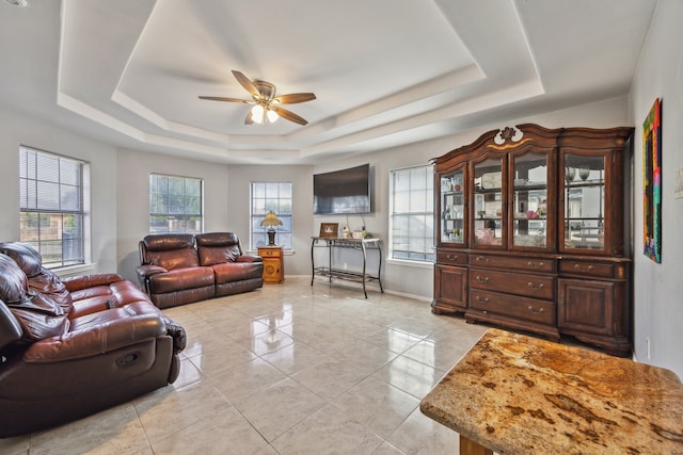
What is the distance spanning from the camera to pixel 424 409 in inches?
29.8

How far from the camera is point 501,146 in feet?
10.7

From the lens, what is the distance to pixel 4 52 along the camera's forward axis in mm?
2275

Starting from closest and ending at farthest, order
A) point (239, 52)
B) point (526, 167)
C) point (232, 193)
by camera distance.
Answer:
point (239, 52)
point (526, 167)
point (232, 193)

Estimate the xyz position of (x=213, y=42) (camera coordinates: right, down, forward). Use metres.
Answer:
(-1.07, -1.56, 2.43)

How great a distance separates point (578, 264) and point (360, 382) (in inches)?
95.3

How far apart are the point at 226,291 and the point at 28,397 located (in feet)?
10.0

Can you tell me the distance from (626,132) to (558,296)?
5.37 ft

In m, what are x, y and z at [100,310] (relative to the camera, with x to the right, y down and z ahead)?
(-2.23, 0.77, 2.68)

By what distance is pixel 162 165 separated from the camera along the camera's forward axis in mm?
5398

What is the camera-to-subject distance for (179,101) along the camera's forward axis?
3656 millimetres

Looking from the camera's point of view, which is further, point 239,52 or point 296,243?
point 296,243

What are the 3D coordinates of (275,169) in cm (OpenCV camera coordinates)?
(-142, -125, 628)

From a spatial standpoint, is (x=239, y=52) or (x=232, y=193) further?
(x=232, y=193)

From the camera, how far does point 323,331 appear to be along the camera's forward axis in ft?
10.5

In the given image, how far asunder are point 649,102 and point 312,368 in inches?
125

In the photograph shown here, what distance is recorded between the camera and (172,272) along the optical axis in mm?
4281

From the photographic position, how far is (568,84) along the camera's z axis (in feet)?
8.86

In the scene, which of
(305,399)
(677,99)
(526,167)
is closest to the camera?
(677,99)

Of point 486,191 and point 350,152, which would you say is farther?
point 350,152

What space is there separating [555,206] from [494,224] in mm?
616

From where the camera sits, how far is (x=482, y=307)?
11.0 ft

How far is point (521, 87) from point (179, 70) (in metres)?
3.45
